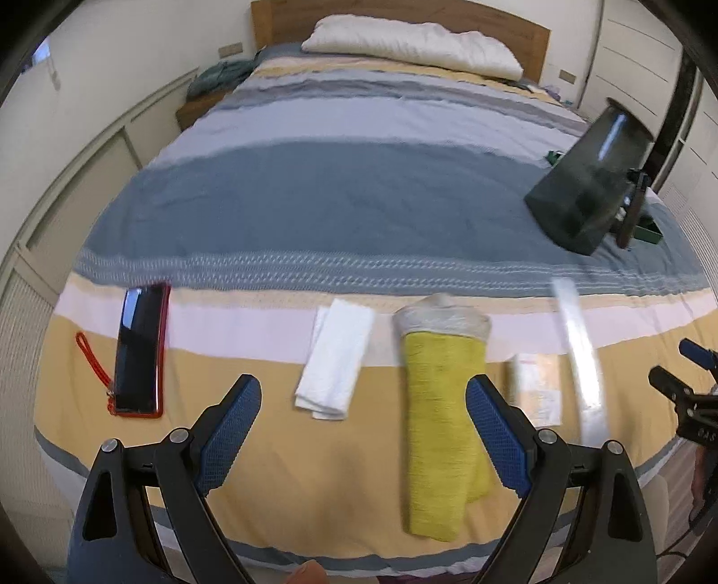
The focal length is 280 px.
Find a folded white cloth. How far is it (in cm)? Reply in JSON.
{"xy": [335, 363], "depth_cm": 22.9}
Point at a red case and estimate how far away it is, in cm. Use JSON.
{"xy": [138, 351], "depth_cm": 21.9}
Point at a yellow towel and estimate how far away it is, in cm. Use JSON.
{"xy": [441, 413], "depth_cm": 18.3}
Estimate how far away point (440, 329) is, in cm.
21.3
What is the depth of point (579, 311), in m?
0.257
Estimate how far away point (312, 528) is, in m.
0.160
